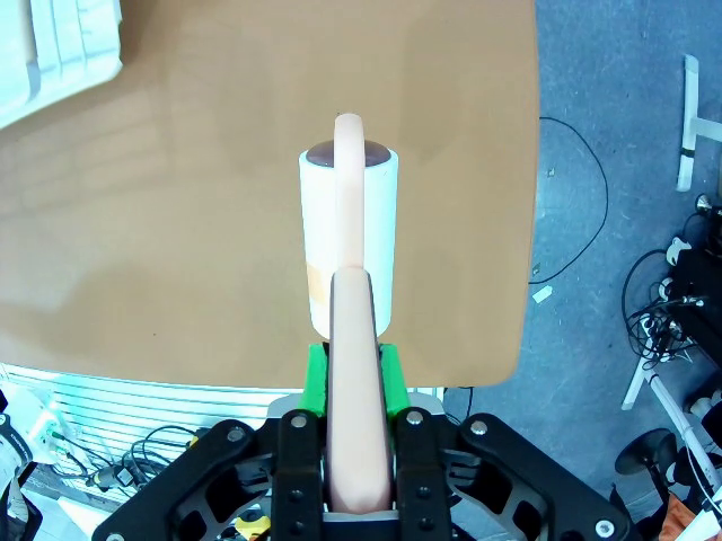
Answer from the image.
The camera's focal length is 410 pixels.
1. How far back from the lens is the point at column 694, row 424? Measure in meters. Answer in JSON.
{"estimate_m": 1.549}
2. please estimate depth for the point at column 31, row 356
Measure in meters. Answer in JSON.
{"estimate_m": 0.545}
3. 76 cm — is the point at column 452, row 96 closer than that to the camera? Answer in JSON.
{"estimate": true}
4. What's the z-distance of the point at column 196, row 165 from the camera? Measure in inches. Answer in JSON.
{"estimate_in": 15.8}
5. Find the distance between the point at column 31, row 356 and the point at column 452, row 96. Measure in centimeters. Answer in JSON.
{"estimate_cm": 76.7}
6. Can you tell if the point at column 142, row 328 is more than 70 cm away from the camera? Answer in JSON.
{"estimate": false}
